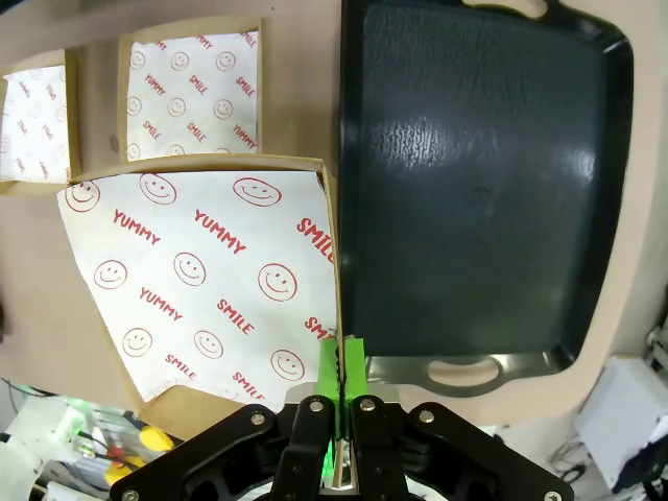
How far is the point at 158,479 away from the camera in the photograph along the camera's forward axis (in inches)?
2.80

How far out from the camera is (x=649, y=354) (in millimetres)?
1455

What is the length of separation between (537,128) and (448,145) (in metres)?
0.092

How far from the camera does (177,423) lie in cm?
18.3

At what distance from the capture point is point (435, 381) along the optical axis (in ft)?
1.278

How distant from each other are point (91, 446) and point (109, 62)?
762 mm

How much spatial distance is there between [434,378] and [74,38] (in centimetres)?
53.5

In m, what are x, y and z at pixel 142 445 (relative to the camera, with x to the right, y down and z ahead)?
(-0.416, 0.400, 0.675)

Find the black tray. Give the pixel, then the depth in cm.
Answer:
(479, 187), 32.7 cm

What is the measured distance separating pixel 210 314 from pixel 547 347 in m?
0.398

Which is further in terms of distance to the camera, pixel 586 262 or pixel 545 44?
pixel 586 262

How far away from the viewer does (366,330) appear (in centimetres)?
38.5

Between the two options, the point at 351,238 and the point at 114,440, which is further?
the point at 114,440

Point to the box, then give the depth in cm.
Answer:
(198, 283), 15.6 cm

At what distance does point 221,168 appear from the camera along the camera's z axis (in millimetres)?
136

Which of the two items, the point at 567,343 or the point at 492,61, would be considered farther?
the point at 567,343

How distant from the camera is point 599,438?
1.421m

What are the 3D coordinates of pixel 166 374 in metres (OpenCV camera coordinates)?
(-0.090, 0.061, 0.183)

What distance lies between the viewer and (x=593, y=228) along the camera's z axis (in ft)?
1.105
